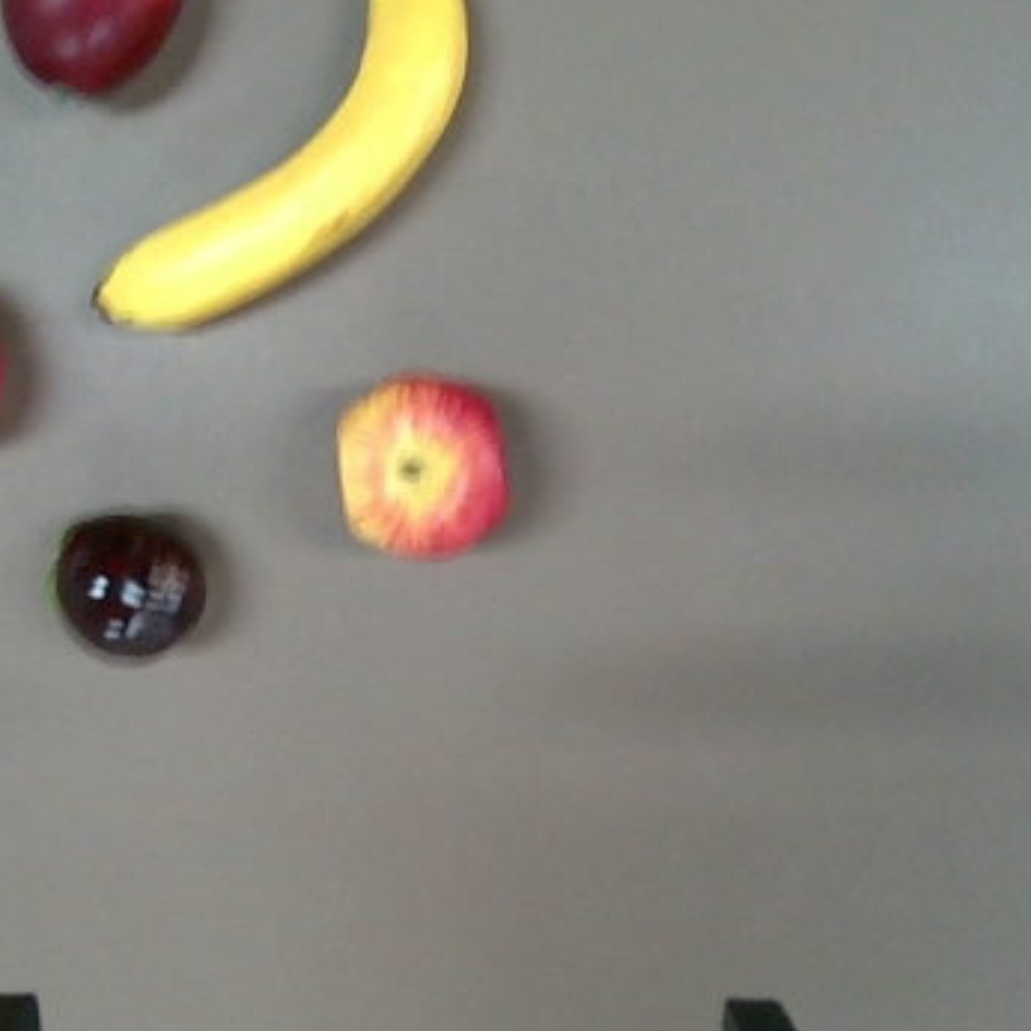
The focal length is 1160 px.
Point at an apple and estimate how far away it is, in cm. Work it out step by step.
Position in the image: (421, 466)
Opposite edges: (424, 379), (424, 558)
Size in pixels = 558 - 379 = 179 px
Real size: about 6.6 cm
Distance from the camera = focal length * real size / size in pixels = 1160 * 6.6 / 179 = 42.8 cm
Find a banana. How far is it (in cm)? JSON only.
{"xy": [317, 159], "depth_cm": 42.6}
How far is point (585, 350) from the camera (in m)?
0.474
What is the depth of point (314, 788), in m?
0.521
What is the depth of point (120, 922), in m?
0.540
